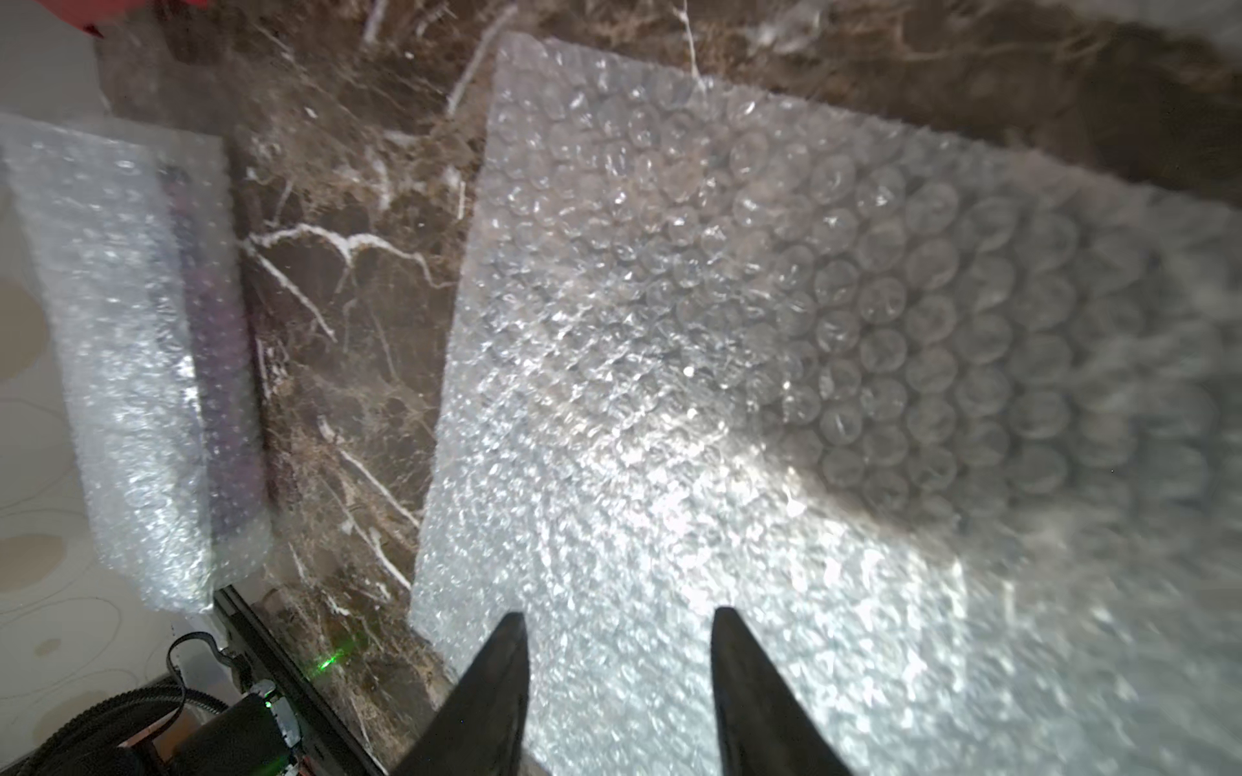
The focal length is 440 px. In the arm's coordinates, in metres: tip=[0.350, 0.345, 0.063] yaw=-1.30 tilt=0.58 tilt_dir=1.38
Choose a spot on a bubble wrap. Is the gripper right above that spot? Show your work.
Bubble wrap: at (123, 208)
Where the gripper would land: (701, 527)
Error right in the picture ~ -0.257 m
Error up in the picture ~ 0.099 m
Picture right, in the arm's axes = (cos(yaw), sin(yaw)) = (cos(-1.30), sin(-1.30)) = (0.267, -0.964)
Picture up, in the arm's axes = (-sin(yaw), cos(yaw)) = (0.964, 0.267)
Move = error right * picture right + error up * picture up = -0.257 * (0.267, -0.964) + 0.099 * (0.964, 0.267) = (0.027, 0.274) m
New position = tip + move = (0.350, 0.345) + (0.027, 0.274) = (0.377, 0.619) m
Distance to move = sqrt(0.027**2 + 0.274**2) = 0.275 m
Lined up (within 0.02 m)? 0.275 >= 0.02, so no
